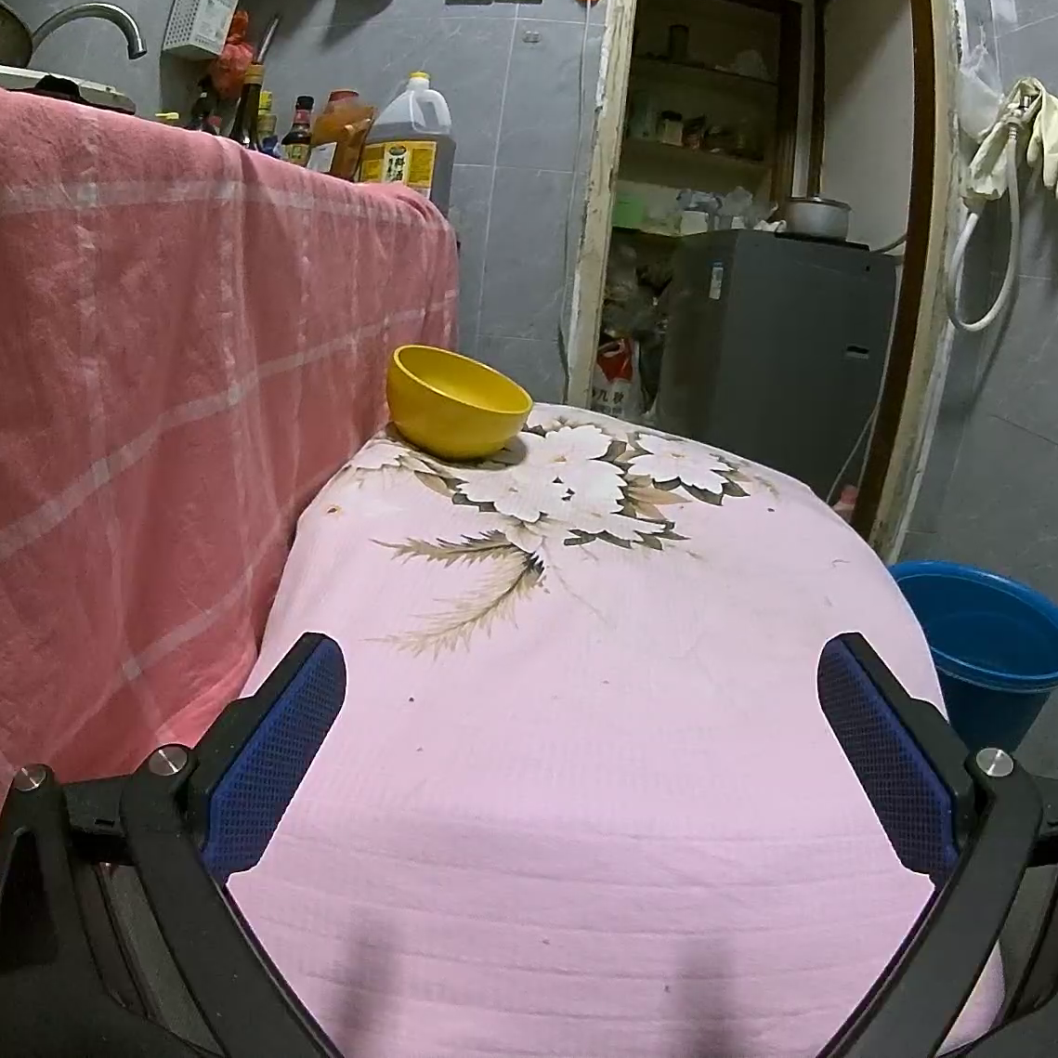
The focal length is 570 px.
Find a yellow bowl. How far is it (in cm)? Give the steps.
Location: (450, 406)
Edges: (388, 380), (516, 432)
Size in pixels = √((516 - 388)² + (432 - 380)²) = 138 px
Actual size ≈ 12.1 cm
Depth = focal length × actual size / size in pixels = 570 × 12.1 / 138 = 50.0 cm
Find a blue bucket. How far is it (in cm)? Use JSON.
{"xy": [1002, 645], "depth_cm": 54.5}
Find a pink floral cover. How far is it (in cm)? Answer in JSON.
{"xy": [580, 816], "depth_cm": 18.6}
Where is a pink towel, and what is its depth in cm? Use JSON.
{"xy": [110, 338], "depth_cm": 15.9}
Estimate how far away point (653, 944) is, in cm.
14.0
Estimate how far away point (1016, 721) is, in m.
0.39
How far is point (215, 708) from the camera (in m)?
0.24
